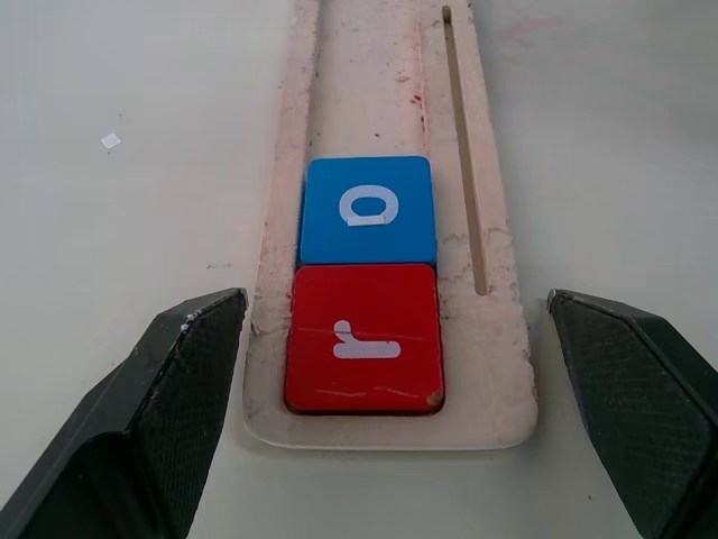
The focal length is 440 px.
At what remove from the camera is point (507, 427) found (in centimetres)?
8.4

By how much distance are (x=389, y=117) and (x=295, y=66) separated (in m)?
0.04

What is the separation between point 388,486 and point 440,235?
0.06m

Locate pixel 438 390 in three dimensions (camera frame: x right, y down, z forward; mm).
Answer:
(16, 23, 85)

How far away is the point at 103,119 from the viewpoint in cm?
13.4

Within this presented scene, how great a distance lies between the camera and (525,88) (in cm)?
13.2

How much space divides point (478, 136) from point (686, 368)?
3.06 inches

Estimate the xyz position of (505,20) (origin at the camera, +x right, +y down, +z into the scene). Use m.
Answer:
(0.050, -0.085, 0.149)

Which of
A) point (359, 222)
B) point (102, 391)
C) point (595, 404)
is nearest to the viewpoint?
point (102, 391)

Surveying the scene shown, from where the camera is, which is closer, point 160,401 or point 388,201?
point 160,401

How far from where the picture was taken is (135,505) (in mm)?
60

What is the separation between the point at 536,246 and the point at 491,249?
0.53 inches

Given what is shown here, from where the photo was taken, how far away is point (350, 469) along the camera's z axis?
88 mm

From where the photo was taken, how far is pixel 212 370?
0.269 feet

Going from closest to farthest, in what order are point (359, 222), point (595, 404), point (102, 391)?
point (102, 391) < point (595, 404) < point (359, 222)

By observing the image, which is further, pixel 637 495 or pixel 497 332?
pixel 497 332

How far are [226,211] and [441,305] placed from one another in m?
0.06

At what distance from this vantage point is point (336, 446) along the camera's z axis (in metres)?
0.09

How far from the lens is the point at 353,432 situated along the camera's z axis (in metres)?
0.09

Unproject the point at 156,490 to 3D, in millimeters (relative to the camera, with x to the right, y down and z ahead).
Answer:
(-28, 31, 61)

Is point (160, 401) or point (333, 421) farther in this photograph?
point (333, 421)

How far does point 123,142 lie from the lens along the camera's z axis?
0.13 metres

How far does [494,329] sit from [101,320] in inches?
3.57
